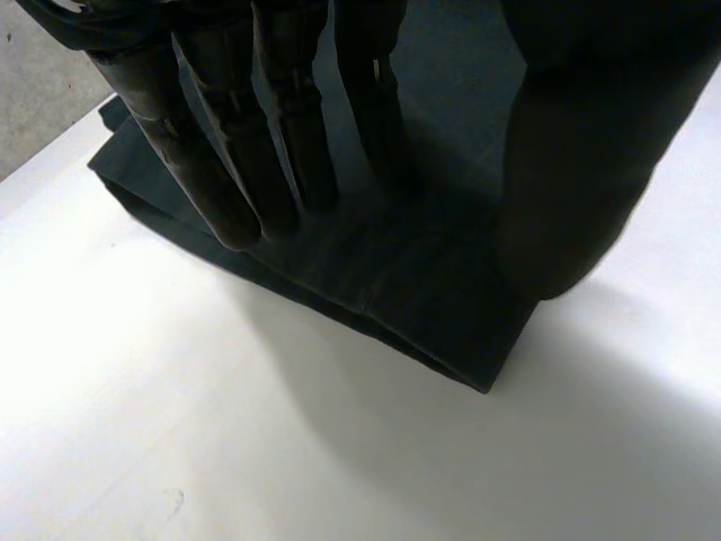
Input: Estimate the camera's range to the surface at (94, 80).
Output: Roughly 531mm from the viewpoint.
